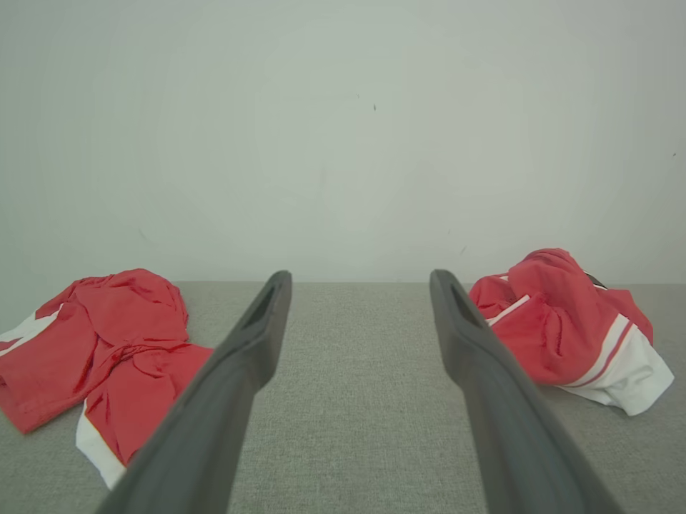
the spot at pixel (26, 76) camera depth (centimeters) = 56
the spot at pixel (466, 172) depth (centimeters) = 62
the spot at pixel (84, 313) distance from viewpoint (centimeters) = 38
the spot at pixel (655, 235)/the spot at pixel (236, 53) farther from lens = spot at pixel (655, 235)
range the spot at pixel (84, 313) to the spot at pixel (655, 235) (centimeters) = 97
